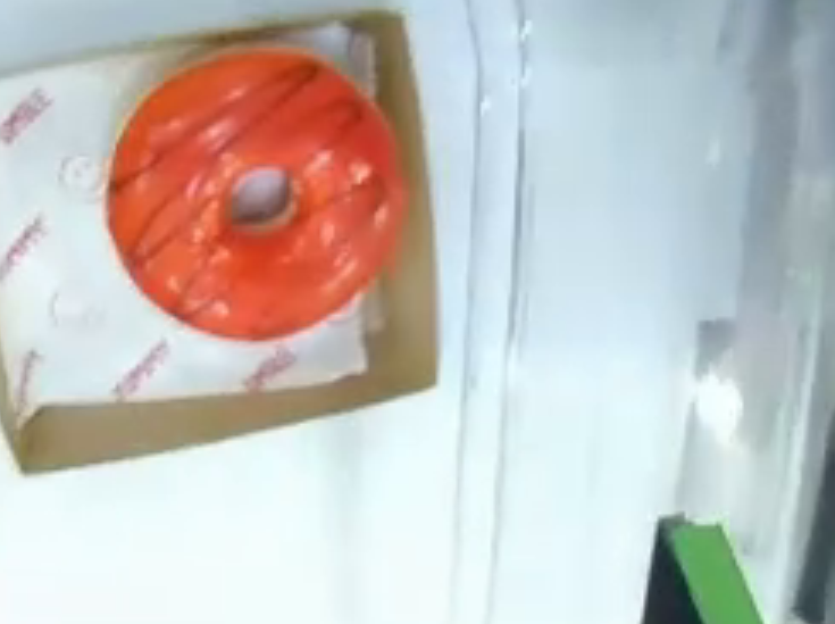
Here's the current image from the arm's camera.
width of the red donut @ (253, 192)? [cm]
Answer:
8.7 cm.
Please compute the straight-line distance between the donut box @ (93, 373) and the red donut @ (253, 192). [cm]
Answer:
8.6 cm.
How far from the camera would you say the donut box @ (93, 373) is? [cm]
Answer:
40.1 cm.
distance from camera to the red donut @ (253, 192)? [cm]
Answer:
36.8 cm.
